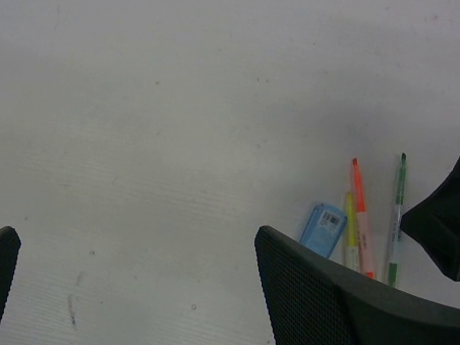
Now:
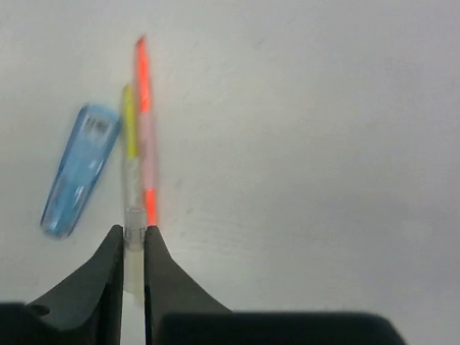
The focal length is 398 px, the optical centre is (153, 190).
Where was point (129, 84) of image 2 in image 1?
[349, 191]
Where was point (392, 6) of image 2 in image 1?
out of view
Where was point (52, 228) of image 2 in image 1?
hidden
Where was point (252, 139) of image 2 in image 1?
hidden
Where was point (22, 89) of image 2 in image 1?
[272, 188]
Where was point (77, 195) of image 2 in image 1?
hidden
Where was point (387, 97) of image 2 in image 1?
out of view
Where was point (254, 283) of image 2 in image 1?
out of view
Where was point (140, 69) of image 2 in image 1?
[360, 180]
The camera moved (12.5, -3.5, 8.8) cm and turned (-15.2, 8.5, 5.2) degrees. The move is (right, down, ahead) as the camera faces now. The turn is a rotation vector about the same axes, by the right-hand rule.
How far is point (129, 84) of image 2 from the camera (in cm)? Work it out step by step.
Same point in image 1: (349, 191)
Lens distortion: small
Corrected for the turn = (349, 191) rotated by (15.2, -8.5, -5.2) degrees = (281, 71)
Disparity in x = 281 - 129 = 152 px
Pixels from centre = 281 - 153 = 128 px
Depth = (focal length × move right - pixels from centre × move ahead) / disparity = (398 × 12.5 - 128 × 8.8) / 152 = (4975 - 1126.4) / 152 = 3848.6 / 152 = 25.3 cm
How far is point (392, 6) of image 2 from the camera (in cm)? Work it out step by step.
Same point in image 1: out of view, so can't triangulate
Depth by eye ≈ 27.2 cm
